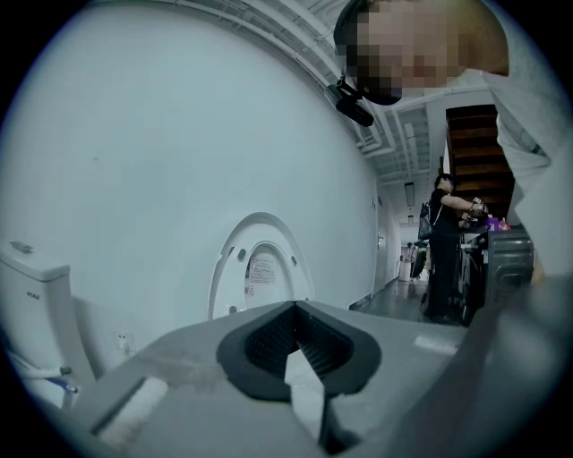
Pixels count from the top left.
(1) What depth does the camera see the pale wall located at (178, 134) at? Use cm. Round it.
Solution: About 36 centimetres.
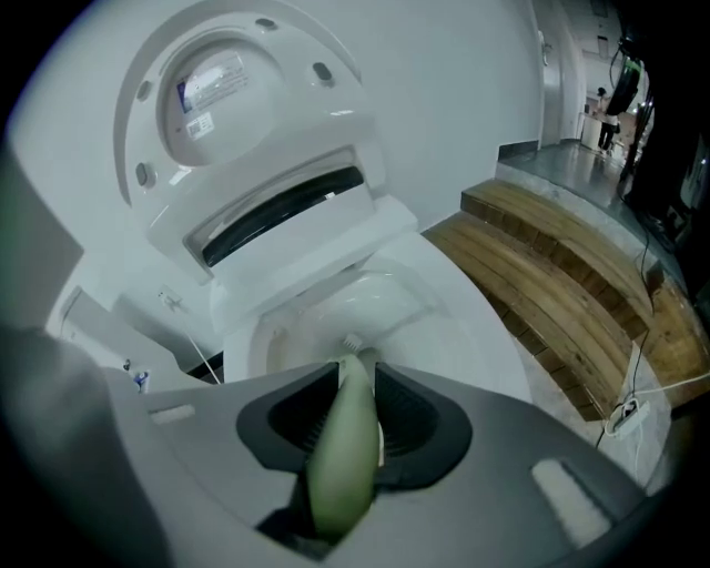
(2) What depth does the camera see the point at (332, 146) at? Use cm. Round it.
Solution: About 20 centimetres.
